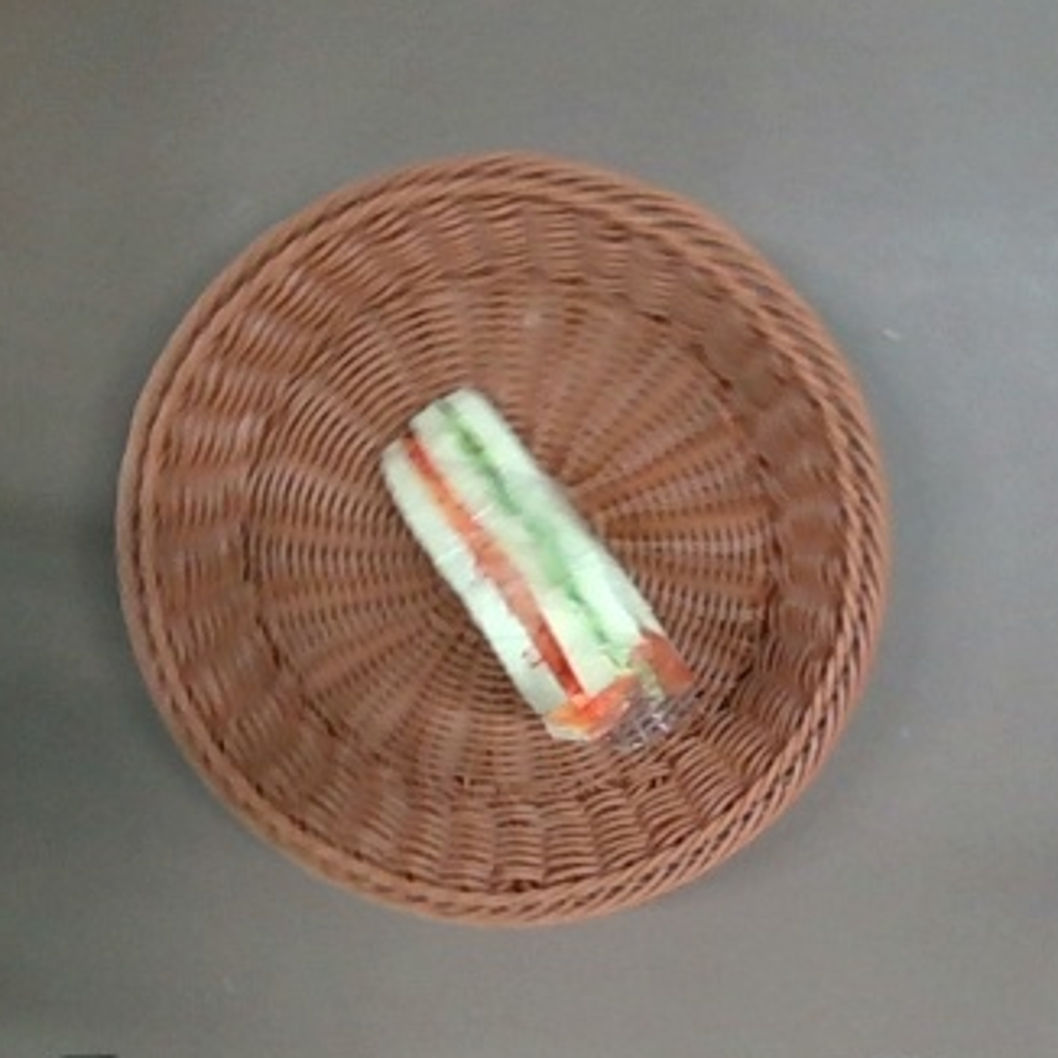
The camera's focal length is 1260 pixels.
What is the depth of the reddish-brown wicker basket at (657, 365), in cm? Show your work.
Physical span ~ 29.2 cm
Edges: (504, 157), (504, 923)
Apparent span = 923 - 157 = 766 px
Depth = focal length * physical span / apparent span = 1260 * 29.2 / 766 = 48.0 cm
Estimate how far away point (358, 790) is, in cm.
53.3
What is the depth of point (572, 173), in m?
0.448
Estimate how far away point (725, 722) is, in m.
0.523
